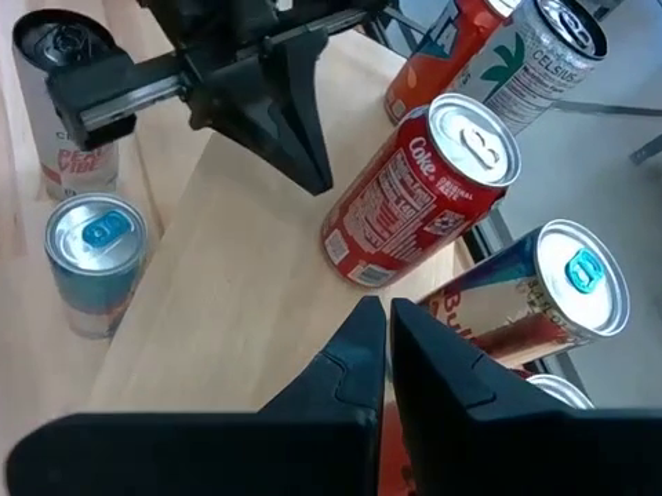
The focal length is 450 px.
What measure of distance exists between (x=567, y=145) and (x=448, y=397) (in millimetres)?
2739

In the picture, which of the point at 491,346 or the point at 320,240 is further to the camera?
the point at 320,240

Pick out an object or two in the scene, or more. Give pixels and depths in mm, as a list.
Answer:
- blue-topped can (563,288): 170 mm

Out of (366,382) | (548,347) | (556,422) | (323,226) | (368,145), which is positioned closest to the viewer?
(556,422)

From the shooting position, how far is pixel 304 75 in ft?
0.745

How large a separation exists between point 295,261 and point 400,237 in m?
0.079

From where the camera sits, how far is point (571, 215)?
212.6 cm

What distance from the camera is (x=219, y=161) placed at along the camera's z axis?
29.5 cm

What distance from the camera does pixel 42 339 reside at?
341 mm

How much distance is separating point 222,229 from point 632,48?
4.249 metres

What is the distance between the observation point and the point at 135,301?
0.238 m

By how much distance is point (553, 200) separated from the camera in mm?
2132

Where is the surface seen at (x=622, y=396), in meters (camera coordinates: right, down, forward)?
(1.176, 0.598, 1.733)

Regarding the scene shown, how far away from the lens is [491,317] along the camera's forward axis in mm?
188

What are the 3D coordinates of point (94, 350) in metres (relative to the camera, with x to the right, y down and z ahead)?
(-0.181, 0.079, 0.351)

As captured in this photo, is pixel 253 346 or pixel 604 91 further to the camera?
pixel 604 91

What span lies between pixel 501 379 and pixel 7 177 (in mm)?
440

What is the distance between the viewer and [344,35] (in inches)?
15.97
